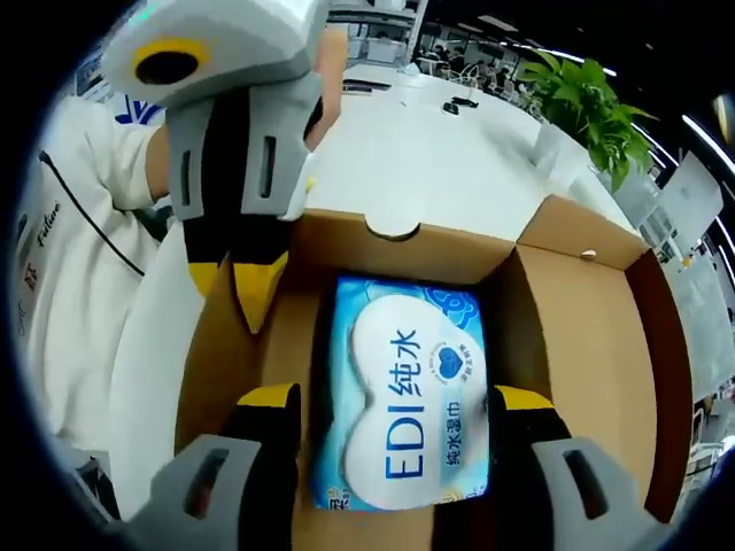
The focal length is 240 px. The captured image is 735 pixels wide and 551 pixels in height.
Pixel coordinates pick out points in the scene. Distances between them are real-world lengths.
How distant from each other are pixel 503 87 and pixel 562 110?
505.4 cm

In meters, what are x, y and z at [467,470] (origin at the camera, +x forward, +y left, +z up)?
(0.086, -0.039, -0.093)

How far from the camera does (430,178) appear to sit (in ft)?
1.03

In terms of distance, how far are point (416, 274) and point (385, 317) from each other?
0.04m

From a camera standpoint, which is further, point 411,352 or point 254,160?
point 411,352

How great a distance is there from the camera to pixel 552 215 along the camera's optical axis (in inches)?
4.43

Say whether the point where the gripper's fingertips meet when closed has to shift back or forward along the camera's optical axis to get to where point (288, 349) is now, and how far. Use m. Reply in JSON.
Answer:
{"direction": "forward", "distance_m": 0.030}

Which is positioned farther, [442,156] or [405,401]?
[442,156]

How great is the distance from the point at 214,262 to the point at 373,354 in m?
0.09

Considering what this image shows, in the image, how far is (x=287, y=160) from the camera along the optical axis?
3.13 inches

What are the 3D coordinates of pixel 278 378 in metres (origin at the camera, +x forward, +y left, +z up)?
(0.145, 0.075, -0.068)

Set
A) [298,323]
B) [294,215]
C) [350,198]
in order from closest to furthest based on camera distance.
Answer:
[294,215] → [298,323] → [350,198]

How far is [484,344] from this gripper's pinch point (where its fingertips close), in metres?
0.05

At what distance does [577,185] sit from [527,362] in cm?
72.0

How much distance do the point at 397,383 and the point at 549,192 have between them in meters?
0.51

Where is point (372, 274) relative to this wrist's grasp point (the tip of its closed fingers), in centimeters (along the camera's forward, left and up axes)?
(2.1, 2.1, 5.8)

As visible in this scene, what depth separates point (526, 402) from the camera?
82 mm

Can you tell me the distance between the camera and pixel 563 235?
0.400 ft

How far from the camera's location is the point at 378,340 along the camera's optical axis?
0.11 meters

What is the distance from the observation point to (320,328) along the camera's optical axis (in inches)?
6.71

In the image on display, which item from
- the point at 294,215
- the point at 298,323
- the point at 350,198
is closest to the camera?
the point at 294,215

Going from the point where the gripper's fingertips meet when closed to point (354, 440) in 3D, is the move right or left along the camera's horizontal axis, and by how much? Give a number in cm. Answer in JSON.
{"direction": "left", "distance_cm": 2.6}

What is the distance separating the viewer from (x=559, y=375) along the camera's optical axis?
87 millimetres

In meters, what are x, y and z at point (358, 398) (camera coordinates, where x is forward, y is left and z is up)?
(0.102, 0.013, -0.055)

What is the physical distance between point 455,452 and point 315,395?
0.317 ft

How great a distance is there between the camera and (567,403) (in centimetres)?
8.0

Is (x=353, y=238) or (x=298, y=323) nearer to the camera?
(x=353, y=238)
